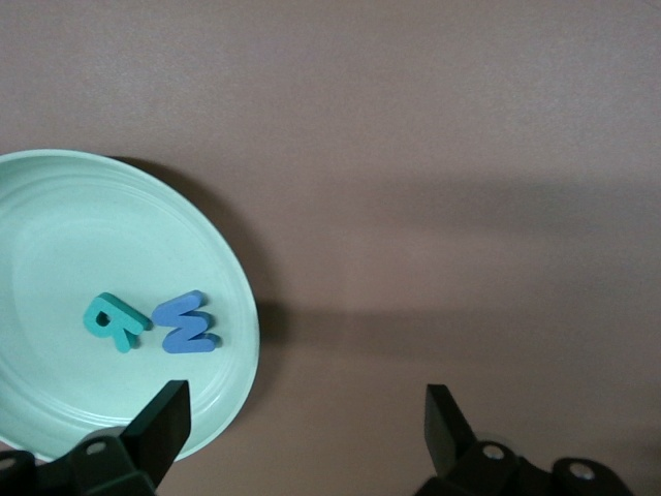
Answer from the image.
- range to the blue letter at (x=187, y=326): 238 millimeters.
- the spot at pixel (x=329, y=156) camera distance: 223 millimeters.
- range the spot at pixel (x=633, y=79) to the blue letter at (x=187, y=326): 283 millimeters.
- the spot at pixel (x=430, y=32) distance to camera: 206 millimeters.
- less depth (the spot at pixel (x=542, y=402) vs the spot at pixel (x=633, y=79)): The spot at pixel (x=633, y=79).
- depth reading for the spot at pixel (x=591, y=215): 230 millimeters.
- measured depth of the spot at pixel (x=532, y=182): 226 millimeters.
- the spot at pixel (x=636, y=207) distance to camera: 229 millimeters.
